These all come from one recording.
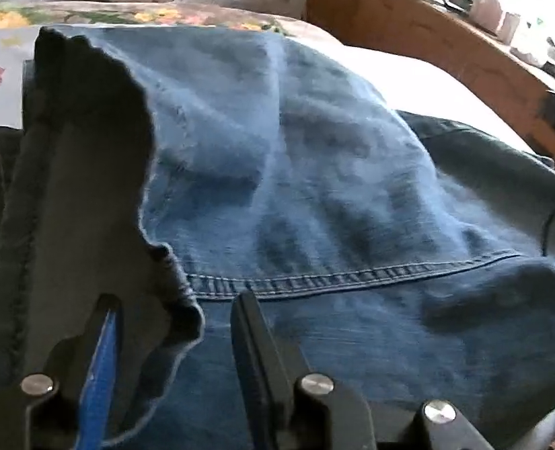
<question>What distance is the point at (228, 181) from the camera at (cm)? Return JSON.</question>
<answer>{"estimate_cm": 16.7}</answer>
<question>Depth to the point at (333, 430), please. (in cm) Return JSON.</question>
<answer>{"estimate_cm": 6.8}</answer>
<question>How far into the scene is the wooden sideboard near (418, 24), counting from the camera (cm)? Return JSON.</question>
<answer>{"estimate_cm": 158.5}</answer>
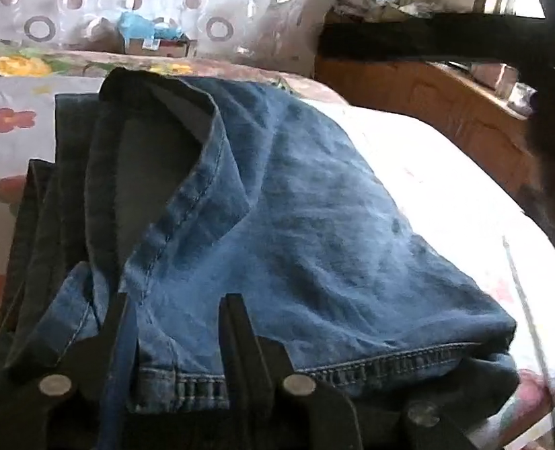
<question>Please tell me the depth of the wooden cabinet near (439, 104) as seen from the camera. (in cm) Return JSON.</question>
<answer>{"estimate_cm": 166.3}</answer>
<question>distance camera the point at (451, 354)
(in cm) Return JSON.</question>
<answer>{"estimate_cm": 19.2}</answer>
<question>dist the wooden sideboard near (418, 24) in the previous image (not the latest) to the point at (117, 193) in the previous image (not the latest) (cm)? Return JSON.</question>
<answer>{"estimate_cm": 182.1}</answer>
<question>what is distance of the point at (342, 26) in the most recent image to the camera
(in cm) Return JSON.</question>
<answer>{"estimate_cm": 17.3}</answer>
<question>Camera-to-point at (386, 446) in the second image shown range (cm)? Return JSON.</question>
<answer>{"estimate_cm": 7.0}</answer>
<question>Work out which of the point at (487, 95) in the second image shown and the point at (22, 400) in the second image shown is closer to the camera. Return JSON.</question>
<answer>{"estimate": "point at (22, 400) in the second image shown"}</answer>
